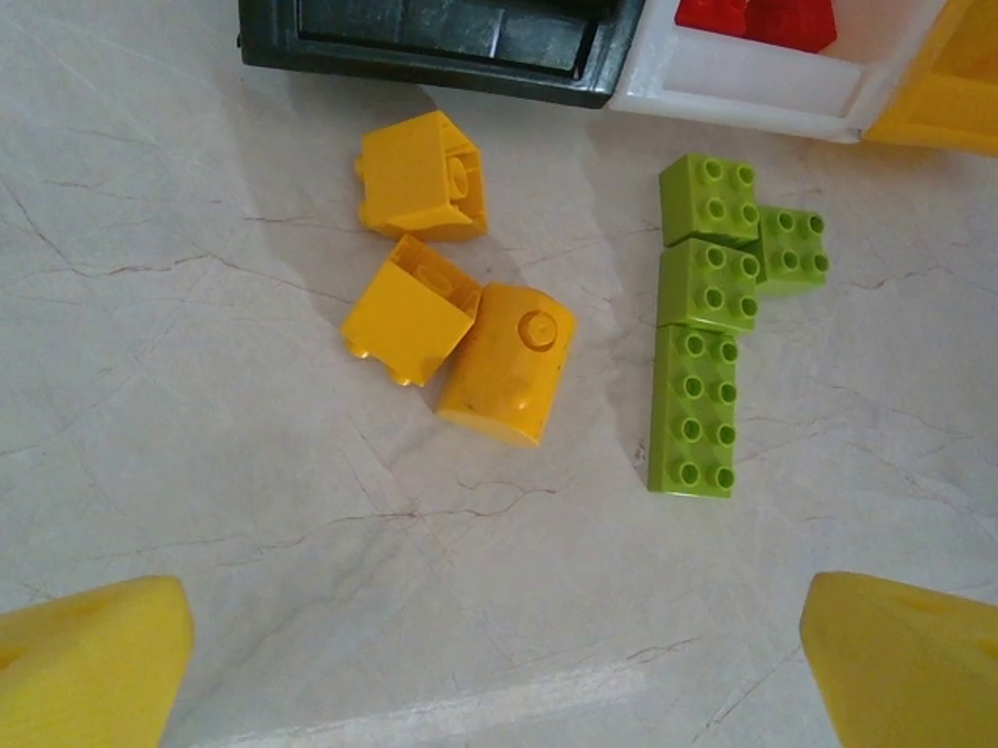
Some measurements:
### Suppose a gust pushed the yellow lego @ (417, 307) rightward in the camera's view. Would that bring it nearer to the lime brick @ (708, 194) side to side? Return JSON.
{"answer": "yes"}

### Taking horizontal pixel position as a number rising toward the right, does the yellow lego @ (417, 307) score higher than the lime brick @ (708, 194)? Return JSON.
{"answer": "no"}

